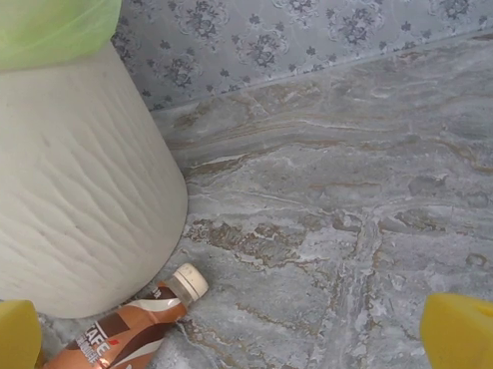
Along the approach vector, what's the offset from the TCP to the brown bottle near x=110, y=354 (centimeters)? Reply in plain English.
Something like 14.1 cm.
Would a move to the left bring the gripper in line with the brown bottle near x=110, y=354? Answer yes or no.
yes
Need the vertical delta between the gripper's pointing axis and the brown bottle near x=110, y=354 in end-effector coordinates. (Unit: centimeters) Reply in plain English.
18.7 cm down relative to the gripper axis.
